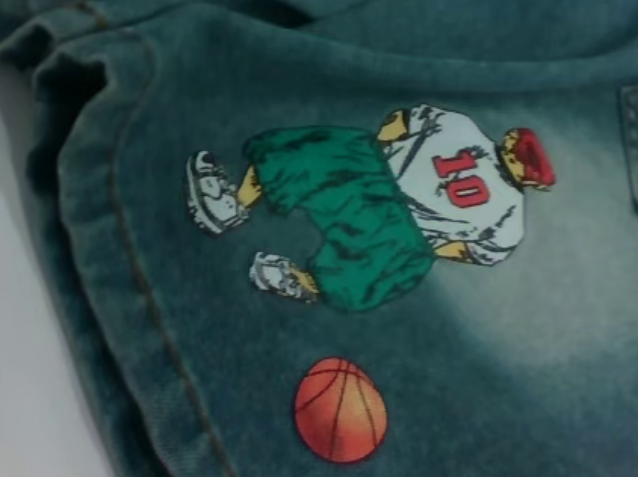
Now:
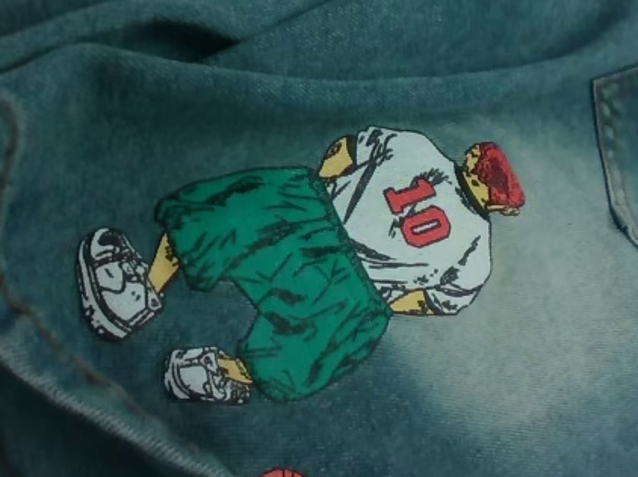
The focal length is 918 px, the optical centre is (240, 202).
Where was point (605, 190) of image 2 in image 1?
[628, 182]
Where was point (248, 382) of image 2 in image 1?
[315, 292]
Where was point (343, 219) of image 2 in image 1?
[397, 176]
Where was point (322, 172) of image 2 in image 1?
[380, 136]
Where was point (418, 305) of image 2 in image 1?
[459, 253]
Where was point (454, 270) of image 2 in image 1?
[491, 230]
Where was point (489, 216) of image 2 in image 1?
[523, 190]
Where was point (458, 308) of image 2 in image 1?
[494, 261]
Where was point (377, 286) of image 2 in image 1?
[424, 233]
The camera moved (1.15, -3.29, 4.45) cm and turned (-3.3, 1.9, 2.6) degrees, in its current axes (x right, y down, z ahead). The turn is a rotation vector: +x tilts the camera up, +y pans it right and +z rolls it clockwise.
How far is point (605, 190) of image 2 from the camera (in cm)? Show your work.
Match in image 1: (628, 182)
Lens distortion: small
With the camera's turn undone = (628, 182) rotated by (3.3, -1.9, -2.6) degrees = (591, 113)
Disparity in y = 113 - 190 = -77 px
Pixels from centre = 113 - 202 = -89 px
Depth = (focal length × move down - pixels from centre × move ahead) / disparity = (918 × (-3.29) - (-89) × 4.45) / (-77) = (-3020.22 - (-396.05)) / (-77) = -2624.17 / (-77) = 34.1 cm
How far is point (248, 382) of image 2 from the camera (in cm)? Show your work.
Match in image 1: (315, 292)
Lens distortion: small
With the camera's turn undone = (315, 292) rotated by (3.3, -1.9, -2.6) degrees = (287, 236)
Disparity in y = 236 - 382 = -146 px
Pixels from centre = 236 - 202 = 34 px
Depth = (focal length × move down - pixels from centre × move ahead) / disparity = (918 × (-3.29) - 34 × 4.45) / (-146) = (-3020.22 - 151.3) / (-146) = -3171.52 / (-146) = 21.7 cm
